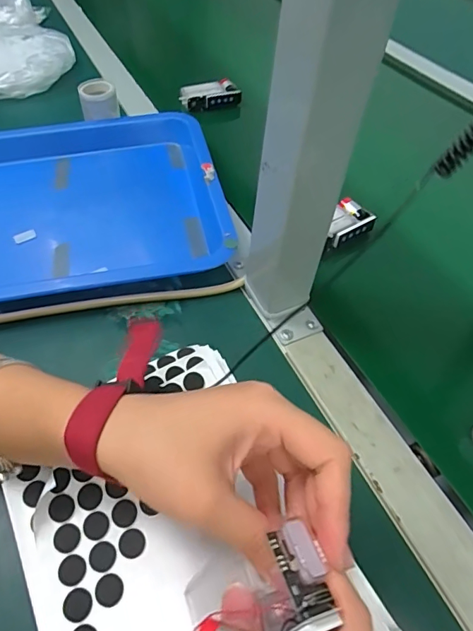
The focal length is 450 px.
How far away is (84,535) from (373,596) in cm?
16.1

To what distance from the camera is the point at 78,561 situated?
0.25 metres

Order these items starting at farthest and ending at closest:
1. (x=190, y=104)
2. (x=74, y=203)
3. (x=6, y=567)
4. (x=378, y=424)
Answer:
(x=190, y=104)
(x=74, y=203)
(x=378, y=424)
(x=6, y=567)

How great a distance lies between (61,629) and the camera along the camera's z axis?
0.767 feet

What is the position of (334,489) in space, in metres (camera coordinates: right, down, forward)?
(0.038, 0.068, 0.188)

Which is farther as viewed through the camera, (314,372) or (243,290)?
(243,290)

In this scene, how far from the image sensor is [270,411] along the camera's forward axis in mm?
196

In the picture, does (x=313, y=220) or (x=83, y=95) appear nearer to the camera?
(x=313, y=220)

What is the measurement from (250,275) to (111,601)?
260 millimetres

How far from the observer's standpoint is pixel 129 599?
0.801ft

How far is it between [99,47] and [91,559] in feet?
2.96

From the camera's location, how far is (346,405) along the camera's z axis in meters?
0.34

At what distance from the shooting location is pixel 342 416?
0.34 metres

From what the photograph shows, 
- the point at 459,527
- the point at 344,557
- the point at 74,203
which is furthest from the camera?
the point at 74,203

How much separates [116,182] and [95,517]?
0.36 m

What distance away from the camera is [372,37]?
0.22 m

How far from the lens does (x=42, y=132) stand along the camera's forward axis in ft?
1.61

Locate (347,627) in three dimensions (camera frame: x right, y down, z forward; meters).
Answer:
(0.039, 0.112, 0.176)

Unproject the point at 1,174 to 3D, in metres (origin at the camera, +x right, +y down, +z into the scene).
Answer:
(-0.278, -0.167, 0.493)

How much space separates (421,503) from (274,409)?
0.17m

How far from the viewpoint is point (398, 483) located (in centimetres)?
31.2

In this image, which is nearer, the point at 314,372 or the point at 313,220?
the point at 313,220

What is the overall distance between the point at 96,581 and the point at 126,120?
18.18 inches
